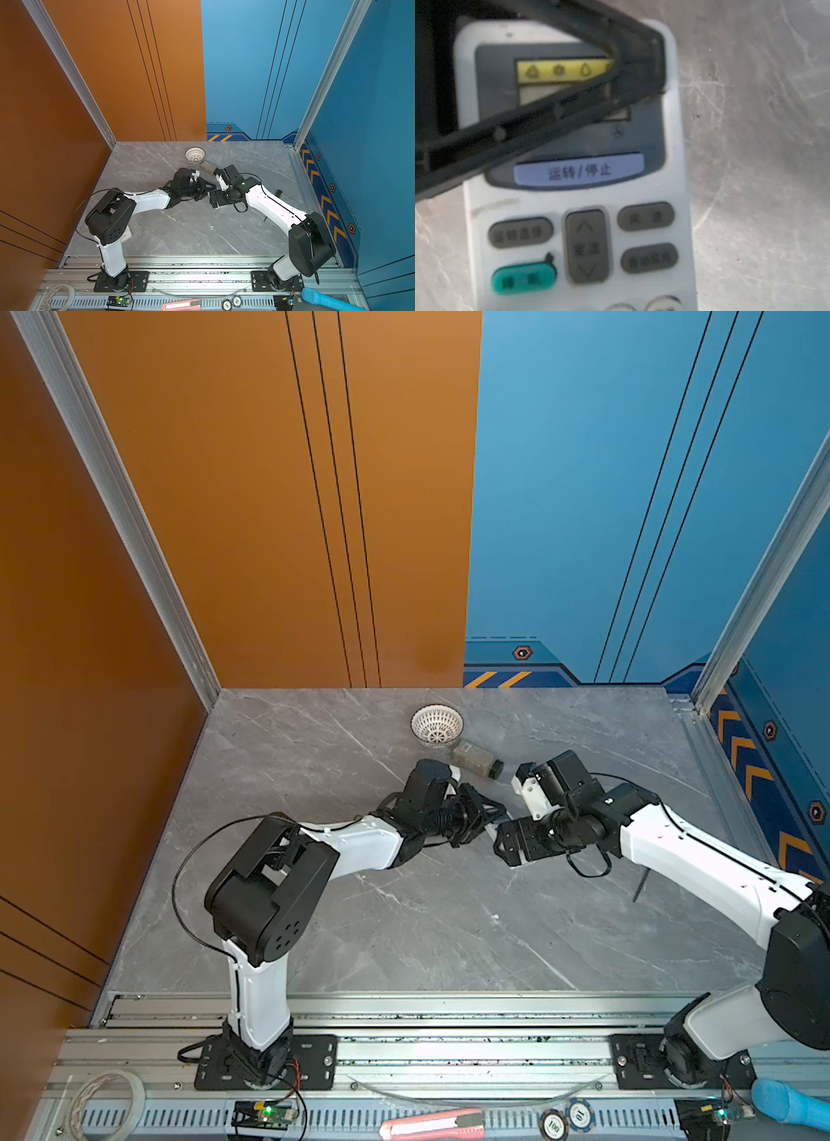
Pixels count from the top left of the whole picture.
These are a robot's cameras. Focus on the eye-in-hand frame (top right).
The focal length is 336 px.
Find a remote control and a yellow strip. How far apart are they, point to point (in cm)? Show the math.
Remote control: pixel (583, 267), depth ≈ 8.9 cm
Yellow strip: pixel (557, 71), depth ≈ 8.9 cm
Offset in the image plane ≈ 4.9 cm
Depth offset = 8.9 - 8.9 = 0.0 cm
Distance = √(offset in the image plane² + depth offset²) = √(4.9² + 0.0²) = 4.9 cm
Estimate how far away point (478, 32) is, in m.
0.085
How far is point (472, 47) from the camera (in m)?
0.085
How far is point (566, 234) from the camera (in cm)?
8.9
